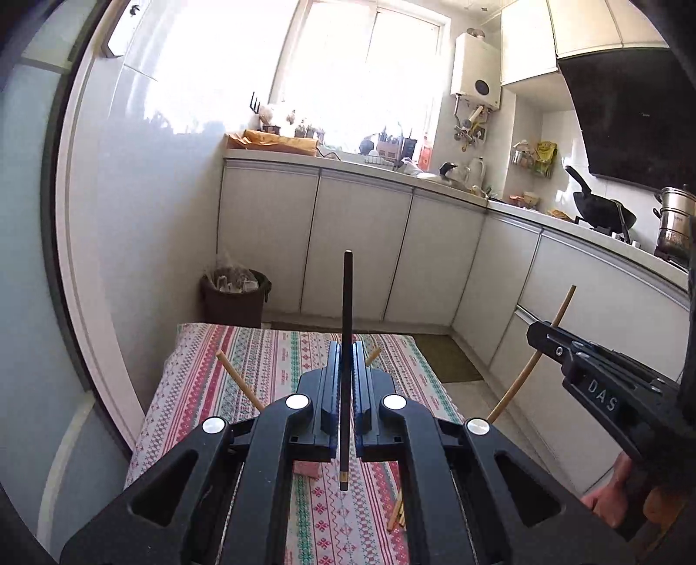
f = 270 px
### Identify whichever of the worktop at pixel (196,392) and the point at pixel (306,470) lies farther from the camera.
The worktop.

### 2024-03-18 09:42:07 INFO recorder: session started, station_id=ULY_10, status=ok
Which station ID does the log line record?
The station ID recorded is ULY_10.

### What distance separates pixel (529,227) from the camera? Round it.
Roughly 88 centimeters.

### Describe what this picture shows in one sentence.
A wide-angle view of a kitchen with pale cabinets, where dark gripper jaws hold a thin dark stick upright over a table with a patterned cloth.

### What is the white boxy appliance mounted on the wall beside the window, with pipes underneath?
It looks like a wall-mounted water heater.

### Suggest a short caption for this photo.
Gripper holding a stick in a kitchen

